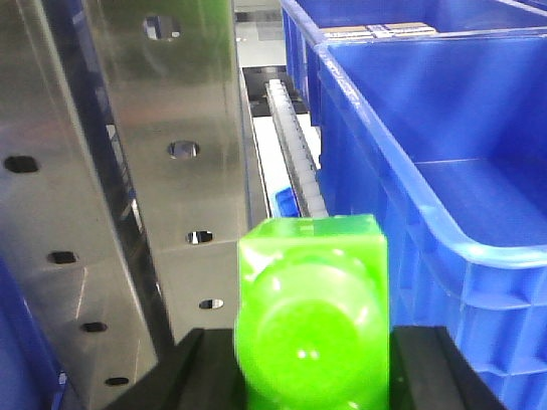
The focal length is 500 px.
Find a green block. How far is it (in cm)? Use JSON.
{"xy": [312, 332], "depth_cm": 9.0}
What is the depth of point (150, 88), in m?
0.19
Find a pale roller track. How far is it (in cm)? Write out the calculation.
Pixel: (292, 141)
Edges: (281, 153), (308, 145)
Apparent span = √((308 - 281)² + (153 - 145)²) = 28 px
Real span ≈ 4.4 cm
Distance from the camera = focal length · real span / apparent span = 500 · 4.4 / 28 = 78.6 cm
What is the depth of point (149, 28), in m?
0.18
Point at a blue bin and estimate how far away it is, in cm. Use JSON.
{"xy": [473, 251], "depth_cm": 22.4}
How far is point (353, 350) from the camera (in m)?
0.09
